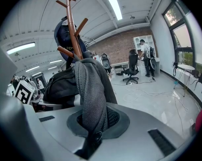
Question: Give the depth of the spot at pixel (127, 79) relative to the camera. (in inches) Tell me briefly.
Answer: Looking through the camera, the spot at pixel (127, 79) is about 83.5 in away.

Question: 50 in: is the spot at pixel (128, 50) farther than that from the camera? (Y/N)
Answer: Y.

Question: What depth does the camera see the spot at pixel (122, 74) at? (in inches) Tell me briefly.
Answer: Looking through the camera, the spot at pixel (122, 74) is about 106.8 in away.

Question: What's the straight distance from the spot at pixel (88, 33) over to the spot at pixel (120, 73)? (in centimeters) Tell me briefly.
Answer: Between the spot at pixel (88, 33) and the spot at pixel (120, 73), the distance is 302.0 cm.

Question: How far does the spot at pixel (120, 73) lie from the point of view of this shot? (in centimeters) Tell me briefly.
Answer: The camera is separated from the spot at pixel (120, 73) by 288.3 cm.

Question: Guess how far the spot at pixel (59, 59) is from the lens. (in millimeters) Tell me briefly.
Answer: Seen from the camera, the spot at pixel (59, 59) lies at a depth of 3812 mm.

